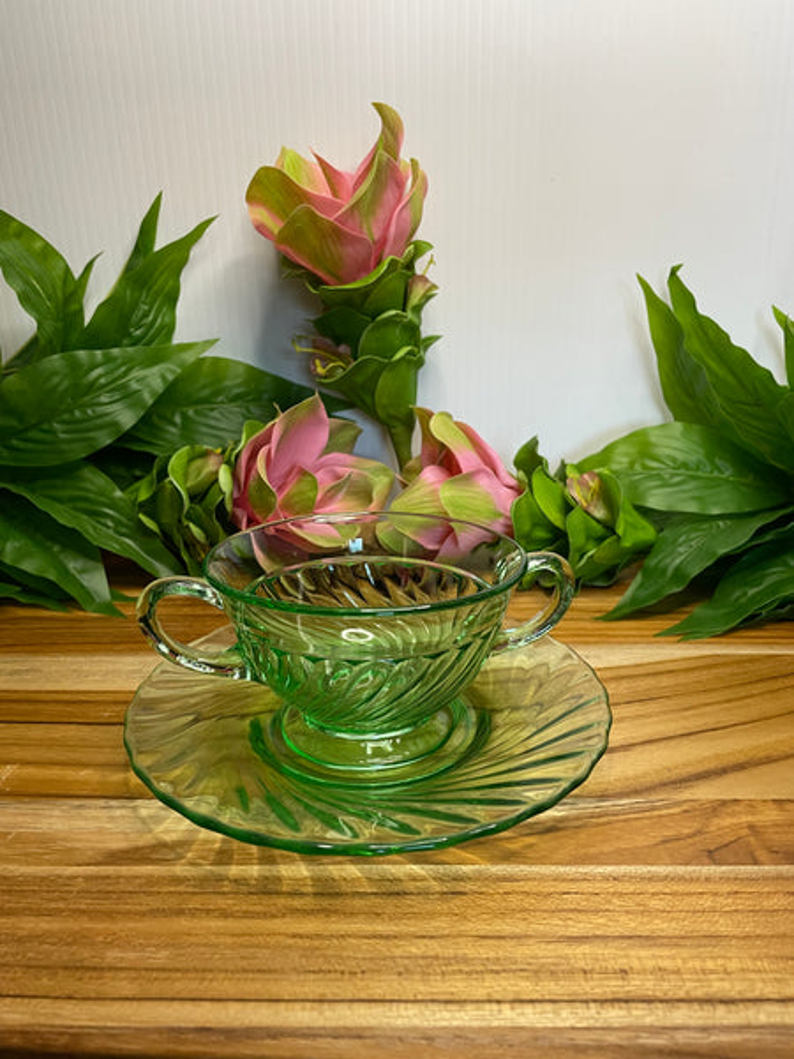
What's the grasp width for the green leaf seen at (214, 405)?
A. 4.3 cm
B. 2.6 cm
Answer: A. 4.3 cm
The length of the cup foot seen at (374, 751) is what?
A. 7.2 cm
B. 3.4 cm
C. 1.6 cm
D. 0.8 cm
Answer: A. 7.2 cm
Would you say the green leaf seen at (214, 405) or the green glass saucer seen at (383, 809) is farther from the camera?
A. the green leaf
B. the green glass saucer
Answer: A. the green leaf
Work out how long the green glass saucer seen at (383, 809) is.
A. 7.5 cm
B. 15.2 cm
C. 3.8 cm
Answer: B. 15.2 cm
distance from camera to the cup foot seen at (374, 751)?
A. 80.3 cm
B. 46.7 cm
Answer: B. 46.7 cm
